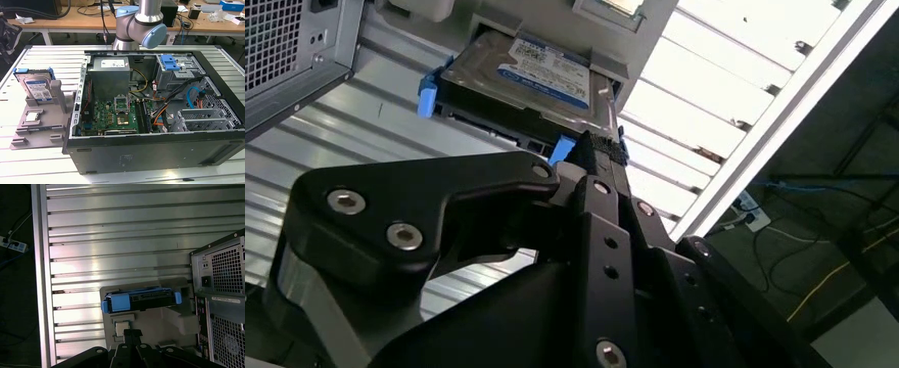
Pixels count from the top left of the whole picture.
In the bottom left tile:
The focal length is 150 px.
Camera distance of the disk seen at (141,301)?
222 millimeters
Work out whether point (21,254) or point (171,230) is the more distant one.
point (21,254)
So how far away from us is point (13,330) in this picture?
1169 millimeters
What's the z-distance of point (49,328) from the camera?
368 millimeters
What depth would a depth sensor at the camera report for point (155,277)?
381 millimeters
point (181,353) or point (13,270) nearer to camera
point (181,353)
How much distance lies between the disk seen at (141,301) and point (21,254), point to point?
1287 millimeters
